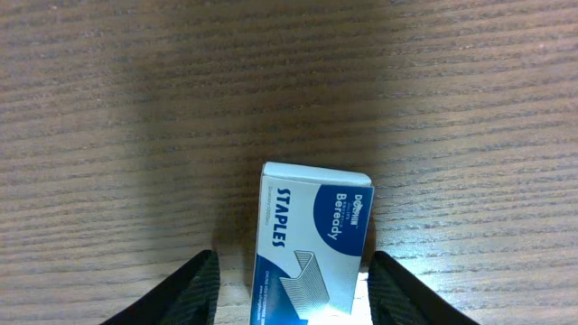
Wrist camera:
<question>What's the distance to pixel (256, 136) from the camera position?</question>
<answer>89 mm</answer>
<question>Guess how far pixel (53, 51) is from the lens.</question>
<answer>84 mm</answer>
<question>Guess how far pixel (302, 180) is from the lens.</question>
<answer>77 mm</answer>
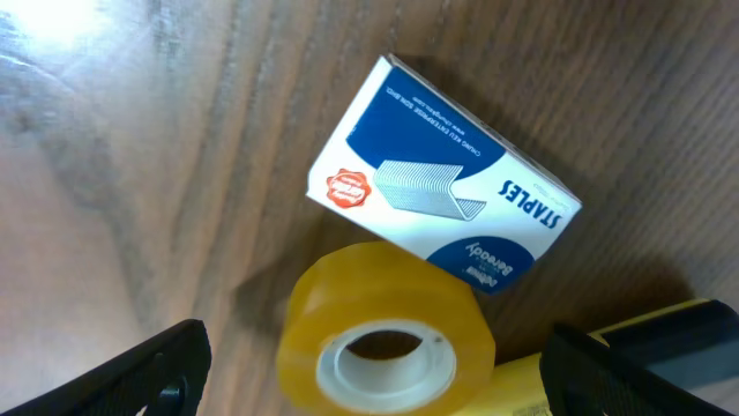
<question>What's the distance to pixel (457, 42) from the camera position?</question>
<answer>76 mm</answer>
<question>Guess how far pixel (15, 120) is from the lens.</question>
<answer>79 mm</answer>
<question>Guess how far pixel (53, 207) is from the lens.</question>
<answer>89 mm</answer>
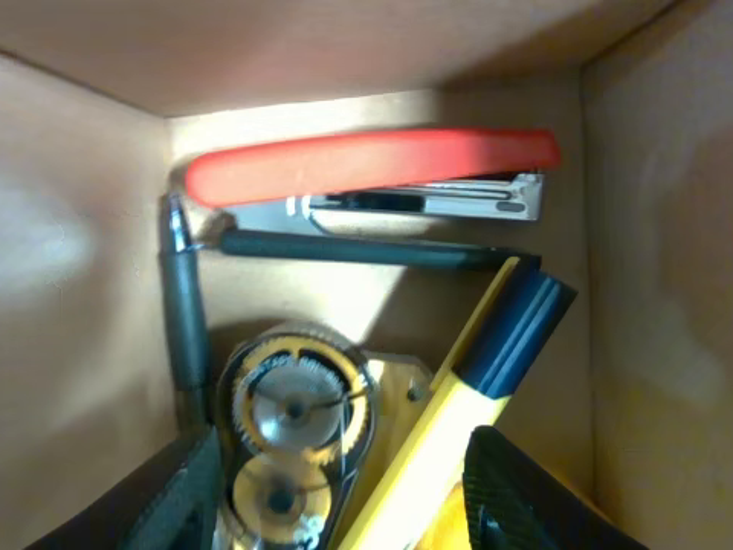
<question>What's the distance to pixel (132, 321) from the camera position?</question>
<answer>134 mm</answer>
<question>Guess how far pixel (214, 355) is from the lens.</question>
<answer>160 mm</answer>
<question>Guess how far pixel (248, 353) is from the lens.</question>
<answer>144 mm</answer>
